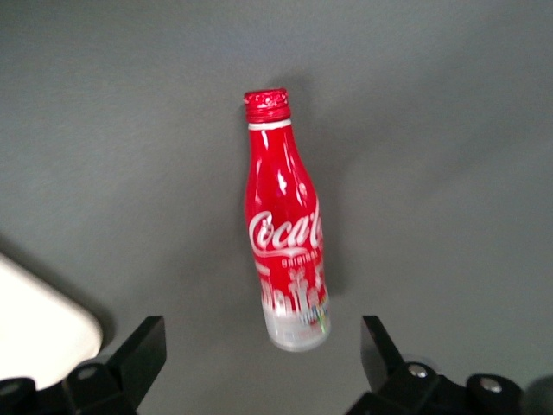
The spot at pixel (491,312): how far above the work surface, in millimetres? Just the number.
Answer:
0
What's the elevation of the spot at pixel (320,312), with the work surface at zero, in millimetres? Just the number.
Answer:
51
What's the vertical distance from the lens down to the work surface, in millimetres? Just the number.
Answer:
242
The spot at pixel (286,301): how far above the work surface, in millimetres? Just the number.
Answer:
57
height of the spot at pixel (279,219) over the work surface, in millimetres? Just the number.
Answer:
57
